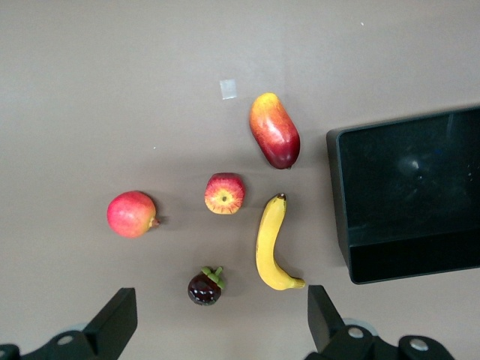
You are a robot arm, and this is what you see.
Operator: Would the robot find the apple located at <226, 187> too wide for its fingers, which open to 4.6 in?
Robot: Nope.
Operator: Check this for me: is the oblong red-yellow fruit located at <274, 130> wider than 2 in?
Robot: Yep.
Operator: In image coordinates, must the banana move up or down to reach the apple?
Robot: Up.
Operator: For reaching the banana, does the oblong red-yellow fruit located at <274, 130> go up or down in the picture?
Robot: Down.
